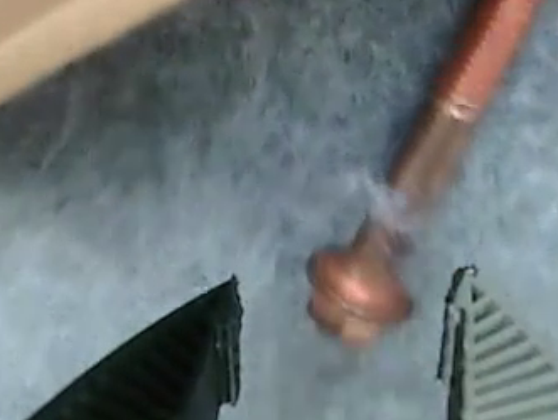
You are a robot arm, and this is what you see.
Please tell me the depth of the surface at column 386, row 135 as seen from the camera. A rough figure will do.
14 cm or so.
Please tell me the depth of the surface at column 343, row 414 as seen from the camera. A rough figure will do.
17 cm or so.
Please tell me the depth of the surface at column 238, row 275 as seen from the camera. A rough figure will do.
15 cm or so.
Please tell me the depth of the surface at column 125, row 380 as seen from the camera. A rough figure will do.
11 cm or so.
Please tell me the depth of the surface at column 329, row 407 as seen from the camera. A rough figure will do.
17 cm or so.
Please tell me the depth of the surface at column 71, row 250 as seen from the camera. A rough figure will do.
15 cm or so.
